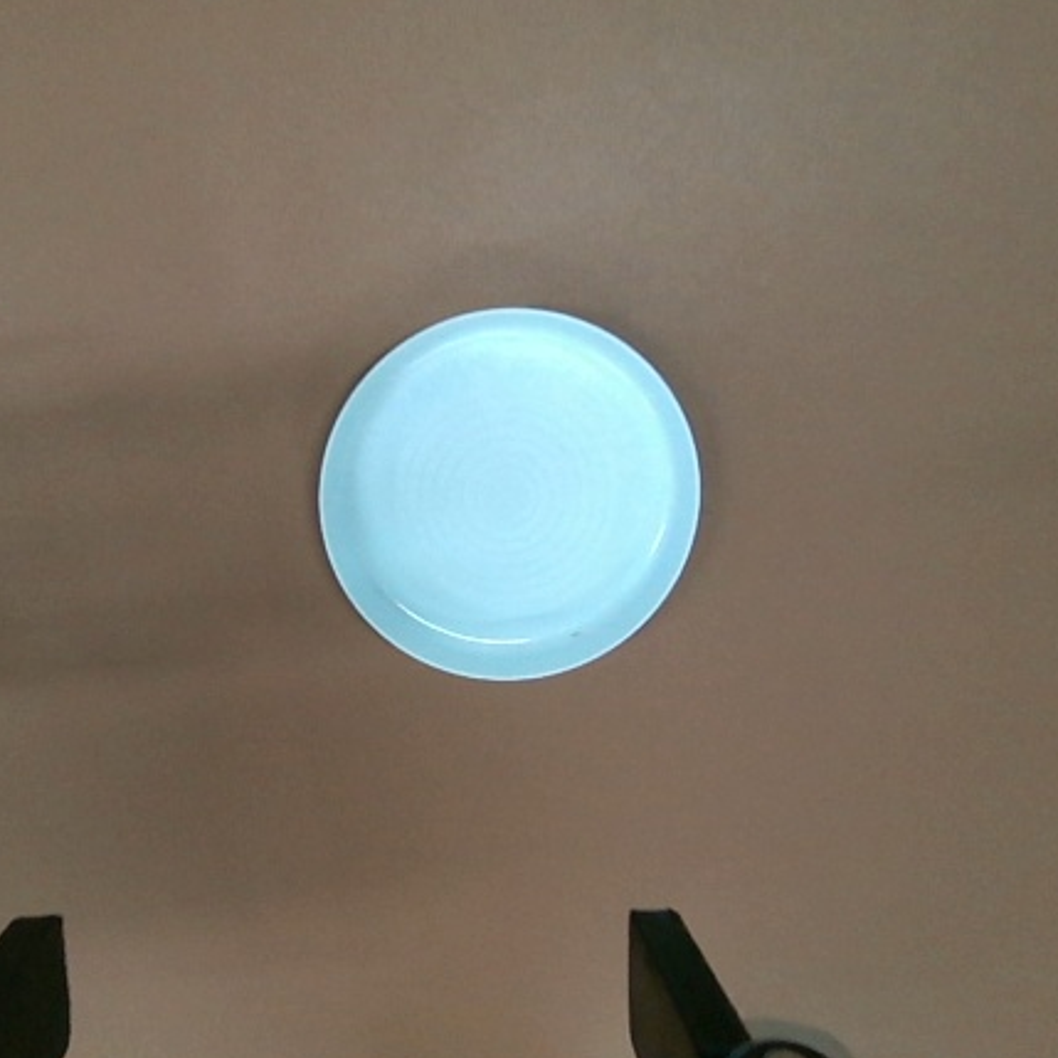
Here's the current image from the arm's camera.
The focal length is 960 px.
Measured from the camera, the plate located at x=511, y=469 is 47.7 centimetres away.
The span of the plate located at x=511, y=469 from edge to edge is 18.7 centimetres.
